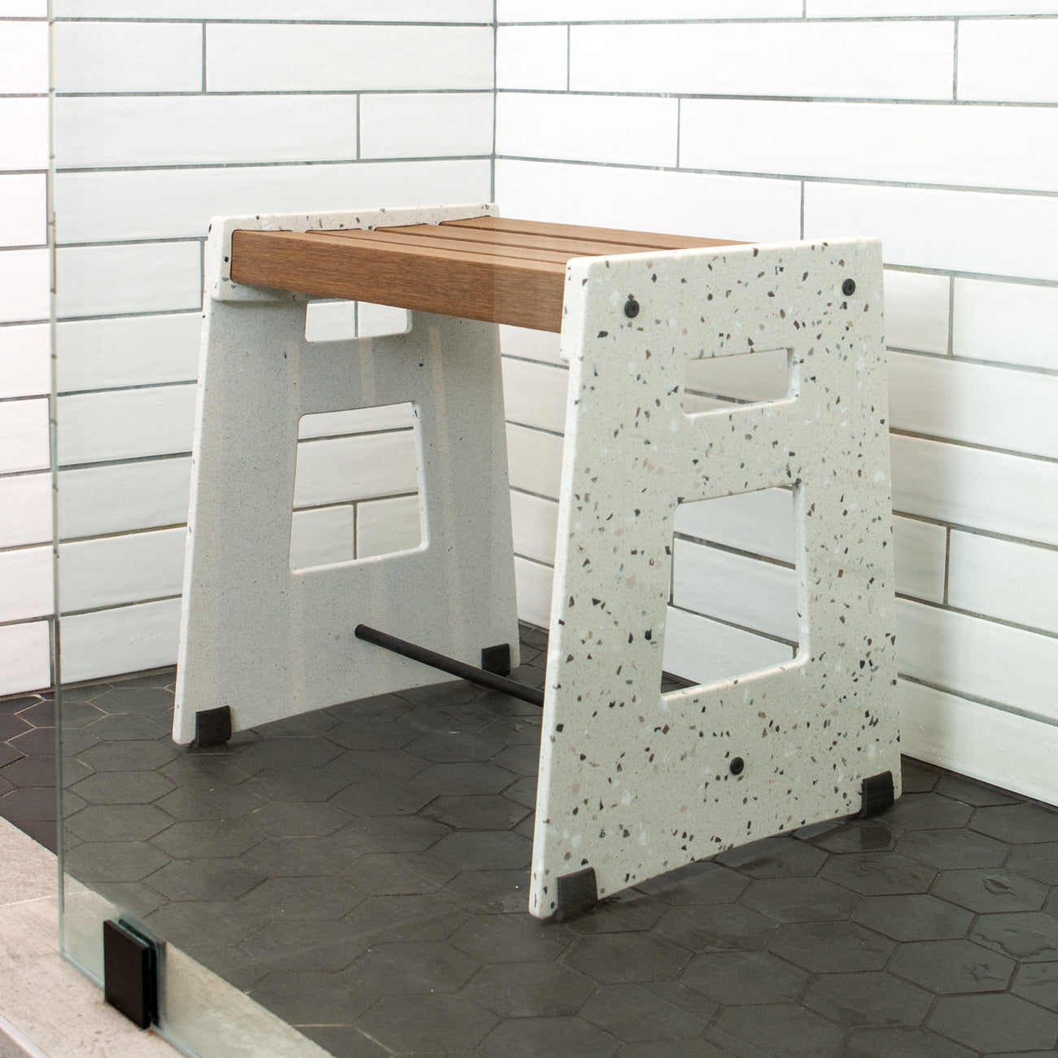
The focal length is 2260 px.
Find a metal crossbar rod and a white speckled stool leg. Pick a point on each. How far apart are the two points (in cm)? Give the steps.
Metal crossbar rod: pixel (450, 665), depth ≈ 189.4 cm
White speckled stool leg: pixel (620, 563), depth ≈ 156.2 cm
Gap in the image plane ≈ 15.8 cm
Depth gap = 189.4 − 156.2 = 33.2 cm
Straight-line distance = √(gap in the image plane² + depth gap²) = √(15.8² + 33.2²) = 36.8 cm
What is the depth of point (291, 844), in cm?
159.8
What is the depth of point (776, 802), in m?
1.687
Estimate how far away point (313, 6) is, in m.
1.400
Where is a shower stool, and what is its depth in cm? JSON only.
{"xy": [607, 533], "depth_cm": 155.1}
